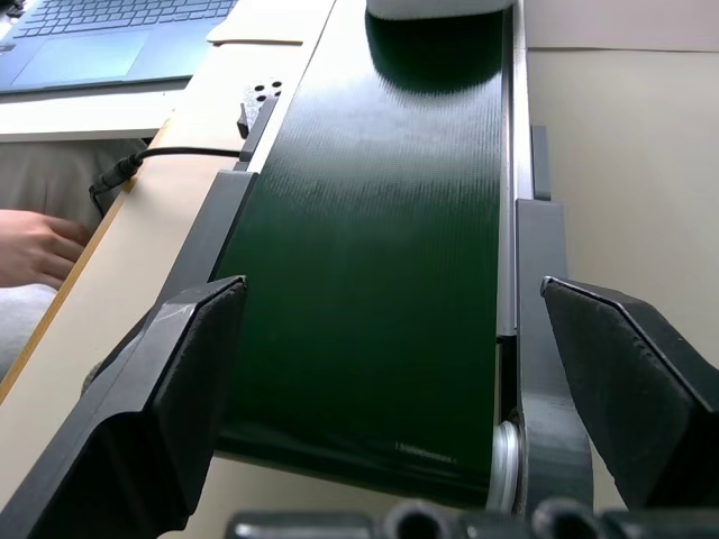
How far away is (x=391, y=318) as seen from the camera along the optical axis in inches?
4.82

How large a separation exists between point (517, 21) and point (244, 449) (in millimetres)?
200

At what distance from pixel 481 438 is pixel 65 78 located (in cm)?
49.6

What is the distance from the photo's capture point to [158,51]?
0.43 meters

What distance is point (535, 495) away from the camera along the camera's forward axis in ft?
0.29

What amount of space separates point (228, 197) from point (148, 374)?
3.87 inches

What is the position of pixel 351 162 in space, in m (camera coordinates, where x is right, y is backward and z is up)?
(-0.003, -0.157, 0.039)

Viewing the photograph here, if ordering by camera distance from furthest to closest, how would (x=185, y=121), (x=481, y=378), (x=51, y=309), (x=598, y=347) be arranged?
(x=185, y=121) → (x=51, y=309) → (x=481, y=378) → (x=598, y=347)

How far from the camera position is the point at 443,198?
14.4cm

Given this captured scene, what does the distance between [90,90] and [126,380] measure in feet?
1.50

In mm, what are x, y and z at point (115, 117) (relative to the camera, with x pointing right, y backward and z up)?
(-216, -388, 137)

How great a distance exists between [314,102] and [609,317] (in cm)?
13.7

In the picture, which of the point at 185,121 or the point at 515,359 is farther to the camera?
the point at 185,121

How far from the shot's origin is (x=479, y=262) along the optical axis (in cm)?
12.9

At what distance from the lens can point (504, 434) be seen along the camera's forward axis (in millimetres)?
100

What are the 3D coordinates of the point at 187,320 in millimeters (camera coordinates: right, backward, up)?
(-28, -71, -8)

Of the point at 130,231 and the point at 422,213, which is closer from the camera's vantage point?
the point at 422,213

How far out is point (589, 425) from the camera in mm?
90

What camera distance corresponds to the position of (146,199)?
236mm

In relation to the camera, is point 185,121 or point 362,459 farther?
point 185,121

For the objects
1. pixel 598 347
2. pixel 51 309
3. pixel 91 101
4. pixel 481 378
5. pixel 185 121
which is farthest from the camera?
pixel 91 101

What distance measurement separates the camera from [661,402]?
0.06 meters
